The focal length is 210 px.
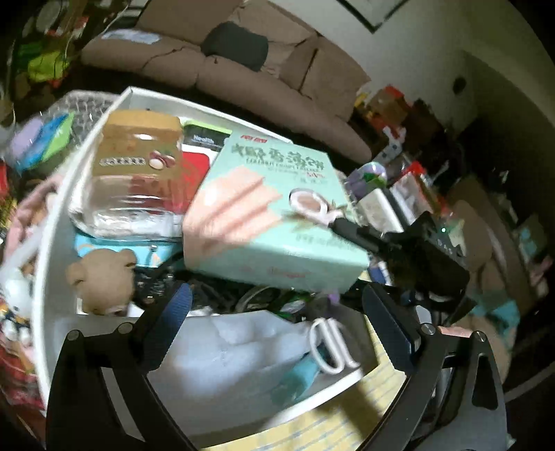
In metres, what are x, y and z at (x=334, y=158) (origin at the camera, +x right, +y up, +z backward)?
(0.372, 0.421, -1.299)

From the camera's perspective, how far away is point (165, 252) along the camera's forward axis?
18.6 centimetres

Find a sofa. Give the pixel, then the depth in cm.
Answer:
(242,76), 82.3 cm

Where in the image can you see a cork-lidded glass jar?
(135, 173)

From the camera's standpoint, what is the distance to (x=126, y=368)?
43 mm

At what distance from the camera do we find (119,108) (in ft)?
0.619

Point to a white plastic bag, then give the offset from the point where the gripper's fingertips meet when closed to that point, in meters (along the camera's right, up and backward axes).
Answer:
(236, 347), offset (-0.030, -0.058, -0.009)

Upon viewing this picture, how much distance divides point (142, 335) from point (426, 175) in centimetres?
90.8

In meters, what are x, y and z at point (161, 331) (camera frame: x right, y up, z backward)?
(-0.048, -0.045, -0.072)

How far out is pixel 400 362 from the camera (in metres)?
0.061

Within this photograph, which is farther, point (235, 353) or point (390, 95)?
point (390, 95)

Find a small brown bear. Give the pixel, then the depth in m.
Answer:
(101, 281), 0.107 m

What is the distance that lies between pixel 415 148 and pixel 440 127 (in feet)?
1.495

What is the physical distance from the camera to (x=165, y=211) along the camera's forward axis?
19.2 cm

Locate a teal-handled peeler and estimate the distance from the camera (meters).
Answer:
(326, 350), 0.199 meters

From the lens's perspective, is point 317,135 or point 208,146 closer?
point 208,146

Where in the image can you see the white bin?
(48, 250)

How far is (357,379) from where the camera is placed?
0.164 metres

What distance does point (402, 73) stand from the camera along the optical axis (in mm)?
1539

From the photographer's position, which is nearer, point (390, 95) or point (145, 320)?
point (145, 320)

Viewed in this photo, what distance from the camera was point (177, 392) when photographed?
96 mm

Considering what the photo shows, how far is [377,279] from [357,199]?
328mm

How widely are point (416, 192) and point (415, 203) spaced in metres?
0.037
